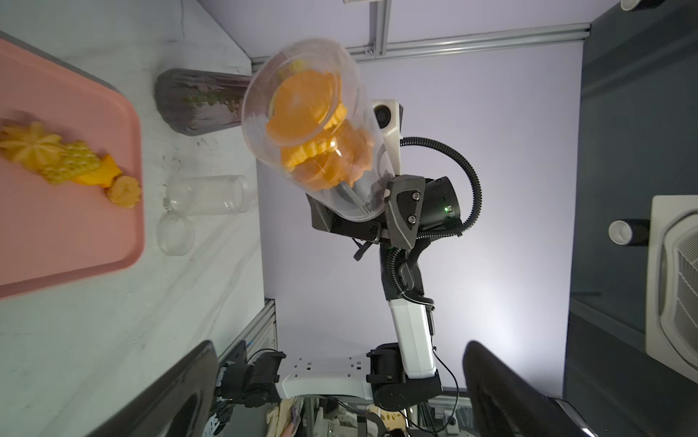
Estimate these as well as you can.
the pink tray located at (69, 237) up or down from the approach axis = down
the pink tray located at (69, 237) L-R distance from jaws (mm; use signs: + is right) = -311
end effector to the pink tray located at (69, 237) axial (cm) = 17.5
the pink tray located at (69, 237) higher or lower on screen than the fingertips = higher
